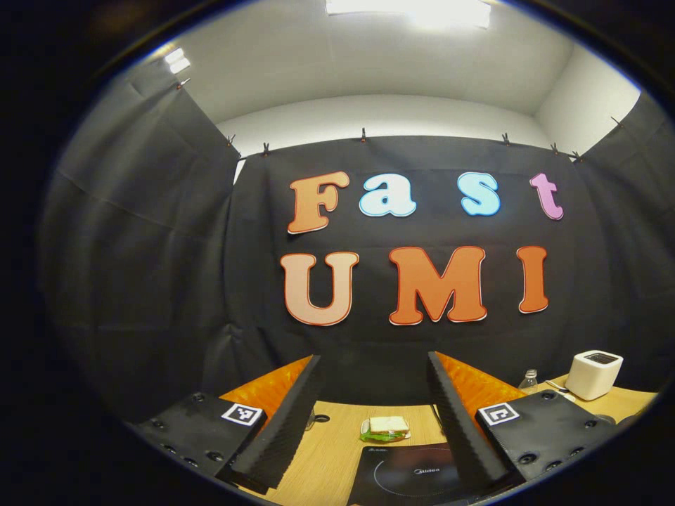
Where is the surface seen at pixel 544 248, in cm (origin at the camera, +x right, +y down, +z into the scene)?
(80.5, -2.4, 59.5)

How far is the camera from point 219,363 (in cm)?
63.6

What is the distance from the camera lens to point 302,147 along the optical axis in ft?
3.803

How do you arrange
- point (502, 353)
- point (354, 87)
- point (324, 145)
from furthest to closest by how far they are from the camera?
point (354, 87)
point (324, 145)
point (502, 353)

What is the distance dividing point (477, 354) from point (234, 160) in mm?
1563

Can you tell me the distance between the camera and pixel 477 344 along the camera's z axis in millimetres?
612

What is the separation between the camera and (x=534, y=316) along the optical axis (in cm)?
55.5

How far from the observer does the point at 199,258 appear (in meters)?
0.729

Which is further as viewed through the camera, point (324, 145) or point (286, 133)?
point (286, 133)

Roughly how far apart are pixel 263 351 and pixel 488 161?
4.613 feet

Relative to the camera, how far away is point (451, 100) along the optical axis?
6.561ft

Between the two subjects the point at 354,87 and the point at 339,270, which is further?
the point at 354,87

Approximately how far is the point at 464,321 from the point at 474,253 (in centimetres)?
27.6

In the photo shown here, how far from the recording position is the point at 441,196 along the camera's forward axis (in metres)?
0.799

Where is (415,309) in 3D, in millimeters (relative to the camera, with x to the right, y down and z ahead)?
(255, 214, 681)

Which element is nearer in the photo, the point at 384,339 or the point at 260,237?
the point at 384,339

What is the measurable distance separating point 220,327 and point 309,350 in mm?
354

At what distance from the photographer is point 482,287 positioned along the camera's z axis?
24.99 inches

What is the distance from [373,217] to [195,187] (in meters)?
0.759

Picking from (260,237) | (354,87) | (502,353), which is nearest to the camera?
(502,353)

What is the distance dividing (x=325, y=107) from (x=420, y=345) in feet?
10.361

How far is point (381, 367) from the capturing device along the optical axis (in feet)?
2.241

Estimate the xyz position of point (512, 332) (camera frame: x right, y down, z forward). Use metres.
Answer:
(0.627, 0.338, 0.577)
